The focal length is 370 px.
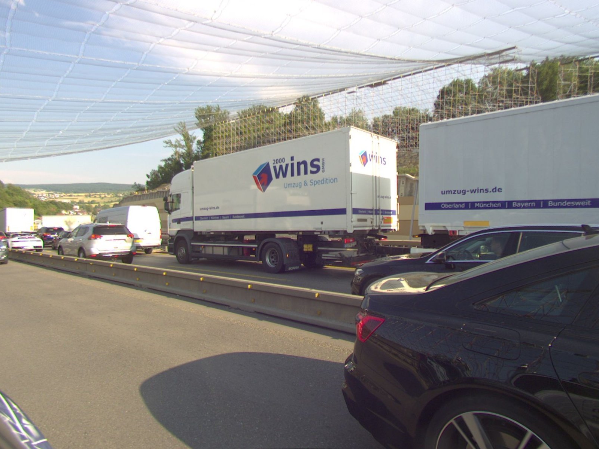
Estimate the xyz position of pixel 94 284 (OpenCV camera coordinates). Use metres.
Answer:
(-5.49, 1.56, 10.10)

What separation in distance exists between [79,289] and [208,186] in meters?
5.80

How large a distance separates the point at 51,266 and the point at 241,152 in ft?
28.3

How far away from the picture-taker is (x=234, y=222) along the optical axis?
12.8 metres

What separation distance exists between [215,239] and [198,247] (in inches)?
62.1

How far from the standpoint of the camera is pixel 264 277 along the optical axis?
35.8ft

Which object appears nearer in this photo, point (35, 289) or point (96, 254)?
point (35, 289)

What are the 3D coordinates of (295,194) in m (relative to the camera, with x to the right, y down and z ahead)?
(-0.10, -0.86, 10.90)

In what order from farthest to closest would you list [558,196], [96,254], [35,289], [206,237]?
1. [206,237]
2. [96,254]
3. [35,289]
4. [558,196]

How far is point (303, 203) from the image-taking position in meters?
10.7

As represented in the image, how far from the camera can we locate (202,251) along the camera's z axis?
14209mm

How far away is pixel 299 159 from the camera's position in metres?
10.8

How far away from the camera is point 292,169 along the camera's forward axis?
11000 millimetres

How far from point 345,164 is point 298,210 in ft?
6.56

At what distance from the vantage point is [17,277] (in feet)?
39.9

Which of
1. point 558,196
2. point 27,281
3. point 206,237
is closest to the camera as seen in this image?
point 558,196

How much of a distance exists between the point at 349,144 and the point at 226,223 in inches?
217

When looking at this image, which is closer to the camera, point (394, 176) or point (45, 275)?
point (394, 176)

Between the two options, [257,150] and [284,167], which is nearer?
[284,167]

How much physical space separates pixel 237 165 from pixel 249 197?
4.14ft

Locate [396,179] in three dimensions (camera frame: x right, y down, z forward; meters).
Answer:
(2.98, -1.36, 11.41)

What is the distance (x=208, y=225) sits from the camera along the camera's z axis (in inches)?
544

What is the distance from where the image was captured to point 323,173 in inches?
402
